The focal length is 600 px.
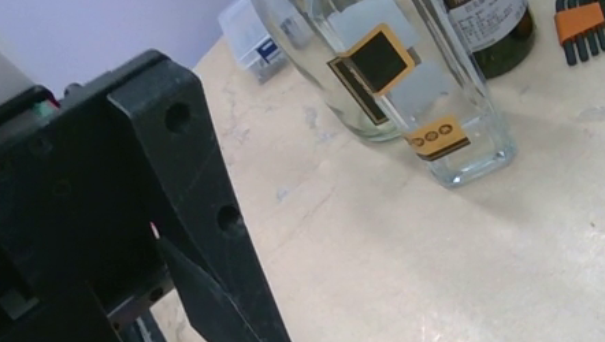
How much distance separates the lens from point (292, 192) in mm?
575

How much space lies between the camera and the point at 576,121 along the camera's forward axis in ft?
1.445

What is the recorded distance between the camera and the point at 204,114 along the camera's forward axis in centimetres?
15.2

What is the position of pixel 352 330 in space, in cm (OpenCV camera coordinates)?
(3.8, 12.2, 44.5)

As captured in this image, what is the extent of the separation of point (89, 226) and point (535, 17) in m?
0.466

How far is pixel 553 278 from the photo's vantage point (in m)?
0.381

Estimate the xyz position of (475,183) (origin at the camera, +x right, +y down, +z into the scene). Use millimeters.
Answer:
(131, 11, 459)

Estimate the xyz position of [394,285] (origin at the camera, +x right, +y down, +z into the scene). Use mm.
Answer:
(69, 87, 447)

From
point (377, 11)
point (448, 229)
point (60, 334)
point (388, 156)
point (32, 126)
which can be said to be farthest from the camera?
point (388, 156)

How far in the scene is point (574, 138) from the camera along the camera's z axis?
43.3 centimetres

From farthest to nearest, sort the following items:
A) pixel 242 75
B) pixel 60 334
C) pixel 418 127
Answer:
pixel 242 75
pixel 418 127
pixel 60 334

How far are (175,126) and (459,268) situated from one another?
0.320 meters

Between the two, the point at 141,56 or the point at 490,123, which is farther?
the point at 490,123

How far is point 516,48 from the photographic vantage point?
0.492m

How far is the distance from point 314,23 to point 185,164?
0.769ft

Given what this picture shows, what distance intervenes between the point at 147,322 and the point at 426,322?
0.307 metres

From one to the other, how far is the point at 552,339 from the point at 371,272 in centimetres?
14.7

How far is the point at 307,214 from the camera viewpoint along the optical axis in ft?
1.792

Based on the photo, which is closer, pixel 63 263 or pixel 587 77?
pixel 63 263

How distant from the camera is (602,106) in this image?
0.435 m

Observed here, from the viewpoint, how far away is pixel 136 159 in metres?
0.149

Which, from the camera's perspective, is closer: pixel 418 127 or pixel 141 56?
pixel 141 56

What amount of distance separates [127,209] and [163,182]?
0.025 meters
